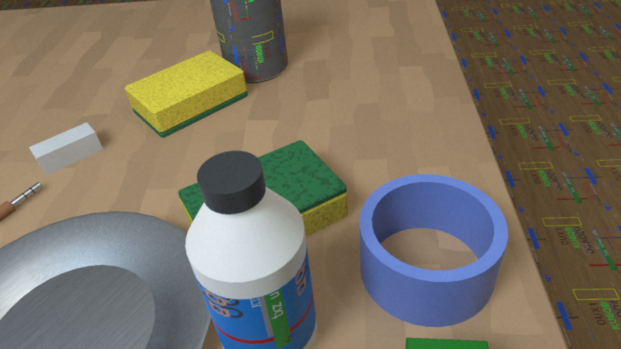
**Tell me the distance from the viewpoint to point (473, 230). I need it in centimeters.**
34.2 cm

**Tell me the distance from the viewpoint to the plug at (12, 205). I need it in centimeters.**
41.6 cm

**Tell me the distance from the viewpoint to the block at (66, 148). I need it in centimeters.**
45.5 cm

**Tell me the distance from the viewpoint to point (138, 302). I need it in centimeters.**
33.7 cm

